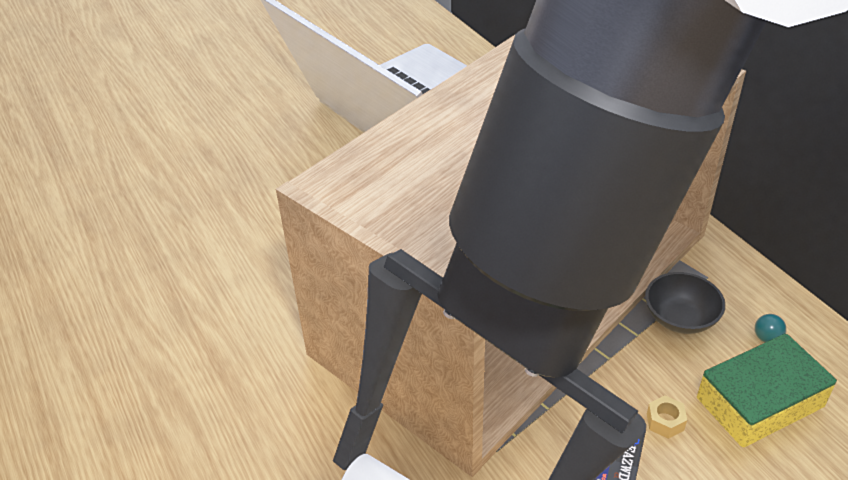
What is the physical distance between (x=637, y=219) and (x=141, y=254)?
0.868 metres

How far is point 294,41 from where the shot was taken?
1.113 meters

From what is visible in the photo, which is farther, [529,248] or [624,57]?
[529,248]

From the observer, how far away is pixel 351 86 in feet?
3.501

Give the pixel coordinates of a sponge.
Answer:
[765,389]

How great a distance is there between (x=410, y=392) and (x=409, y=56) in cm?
65.8

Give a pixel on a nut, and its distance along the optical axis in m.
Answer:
(669,409), 0.827 m

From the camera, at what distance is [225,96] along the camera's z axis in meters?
1.257

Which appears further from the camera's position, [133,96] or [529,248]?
[133,96]

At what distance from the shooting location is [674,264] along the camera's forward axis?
0.975 meters

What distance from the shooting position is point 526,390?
2.760ft

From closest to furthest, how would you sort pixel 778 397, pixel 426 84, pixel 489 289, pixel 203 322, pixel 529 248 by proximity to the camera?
pixel 529 248, pixel 489 289, pixel 778 397, pixel 203 322, pixel 426 84

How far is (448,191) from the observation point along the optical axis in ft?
2.434

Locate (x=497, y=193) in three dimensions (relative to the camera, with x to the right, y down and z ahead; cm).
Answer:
(2.1, -1.3, 24.9)

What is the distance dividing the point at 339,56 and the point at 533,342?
78.8 centimetres

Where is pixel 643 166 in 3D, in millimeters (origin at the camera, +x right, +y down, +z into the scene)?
(58, -19, 231)

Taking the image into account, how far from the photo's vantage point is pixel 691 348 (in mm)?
890

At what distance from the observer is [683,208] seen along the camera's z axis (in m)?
0.994

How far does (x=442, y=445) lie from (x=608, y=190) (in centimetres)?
59.6
